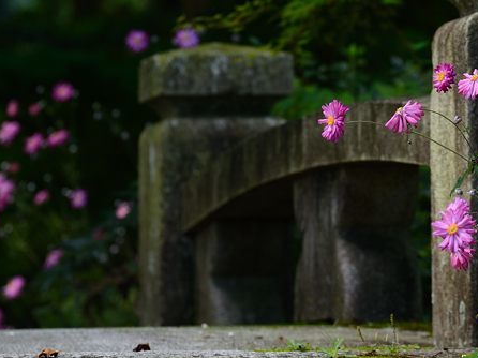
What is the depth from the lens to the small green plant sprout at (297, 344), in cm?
852.0
